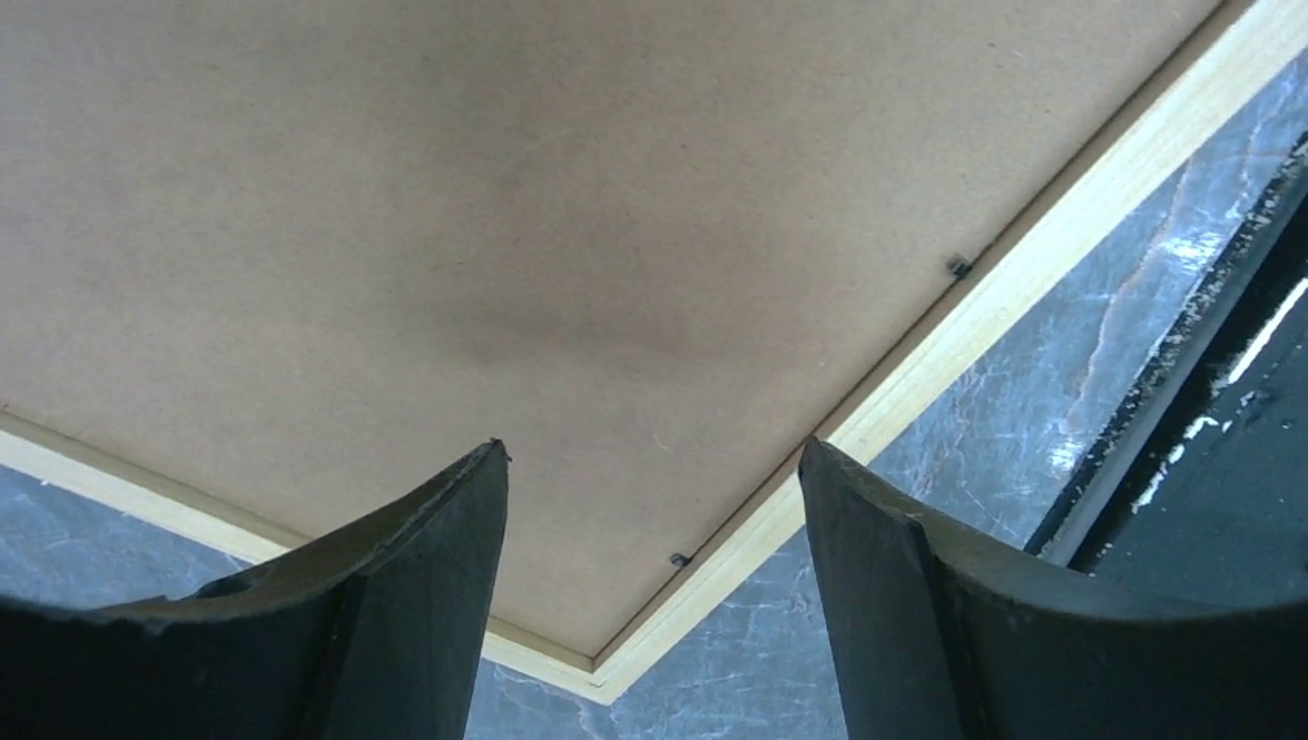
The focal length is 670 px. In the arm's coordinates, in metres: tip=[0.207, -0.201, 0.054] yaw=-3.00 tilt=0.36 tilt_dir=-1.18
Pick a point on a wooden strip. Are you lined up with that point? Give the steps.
Wooden strip: at (1251, 39)
Spot straight below the gripper: (671, 355)
Gap right in the image ≈ 0.122 m
Gap up in the image ≈ 0.081 m
Image right, in the arm's axes = (cos(yaw), sin(yaw)) = (cos(-3.00), sin(-3.00)) = (-0.990, -0.141)
Image up, in the arm's axes = (-sin(yaw), cos(yaw)) = (0.141, -0.990)
Move = gap right · image right + gap up · image up = 0.122 · (-0.990, -0.141) + 0.081 · (0.141, -0.990) = (-0.109, -0.097) m
New position = tip + move = (0.207, -0.201) + (-0.109, -0.097) = (0.098, -0.298) m
Length of the move = √((-0.109)² + (-0.097)²) = 0.146 m
Lined up (within 0.02 m)? 0.146 ≥ 0.02, so no
